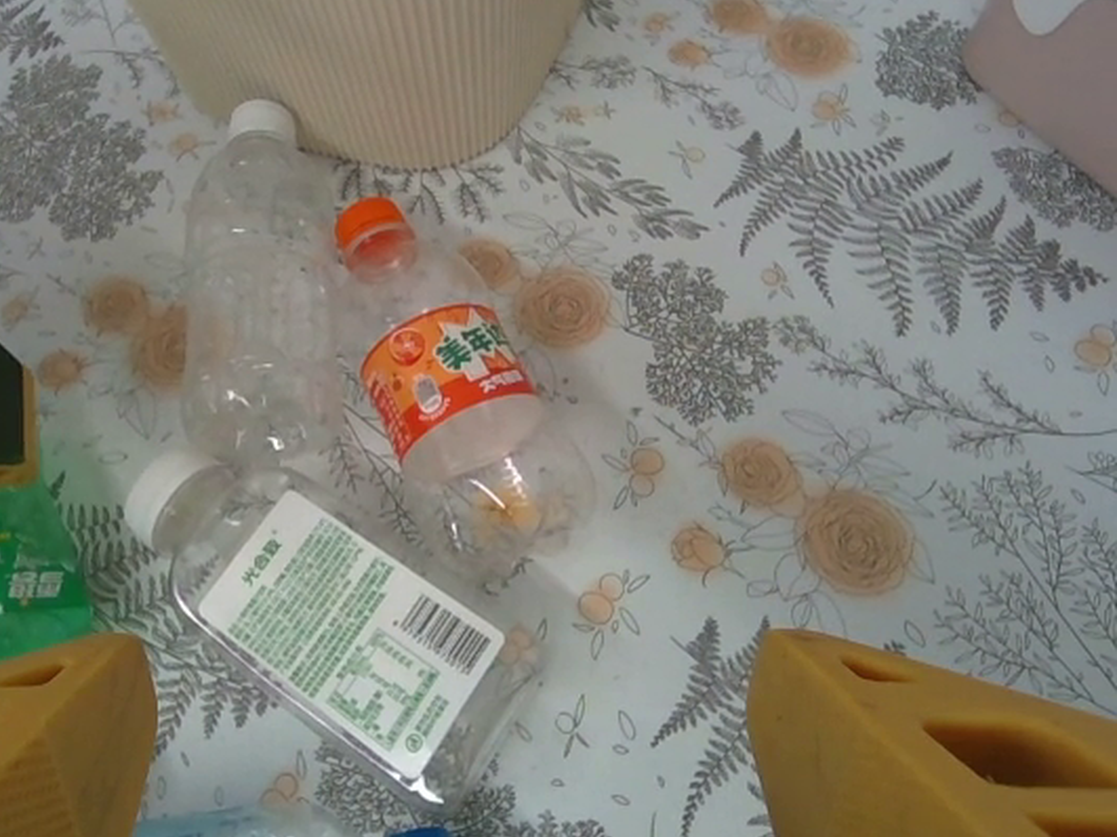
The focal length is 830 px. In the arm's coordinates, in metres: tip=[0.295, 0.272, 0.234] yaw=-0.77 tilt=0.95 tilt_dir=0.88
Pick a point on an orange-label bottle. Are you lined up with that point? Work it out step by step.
Orange-label bottle: pixel (447, 362)
Where the gripper would land if it went straight down: (522, 767)
Error right in the picture ≈ -0.019 m
Error up in the picture ≈ 0.125 m
Picture right, in the arm's axes = (cos(yaw), sin(yaw)) = (cos(-0.77), sin(-0.77)) = (0.718, -0.696)
Picture up, in the arm's axes = (-sin(yaw), cos(yaw)) = (0.696, 0.718)
Move = error right · picture right + error up · picture up = -0.019 · (0.718, -0.696) + 0.125 · (0.696, 0.718) = (0.073, 0.103) m
Target = tip + move = (0.295, 0.272) + (0.073, 0.103) = (0.368, 0.375) m
Length of the move = √(0.073² + 0.103²) = 0.126 m
Lined up (within 0.02 m)? 0.126 ≥ 0.02, so no
